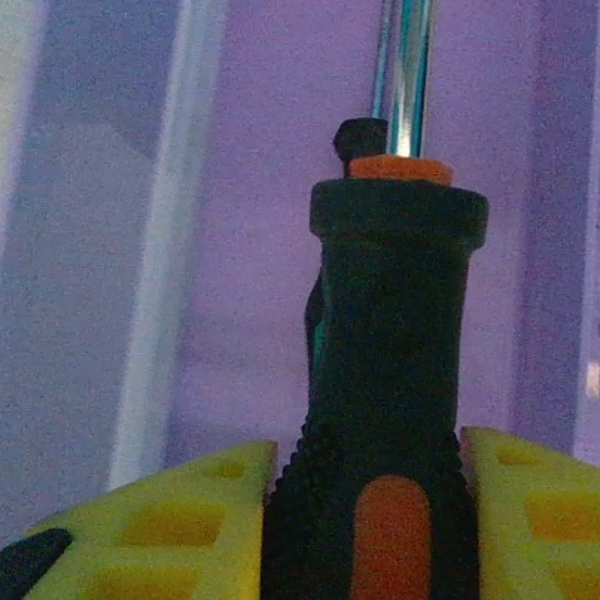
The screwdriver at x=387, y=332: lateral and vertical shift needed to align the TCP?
Right: 0.002 m, then up: 0.030 m.
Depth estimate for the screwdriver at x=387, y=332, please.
0.073 m.
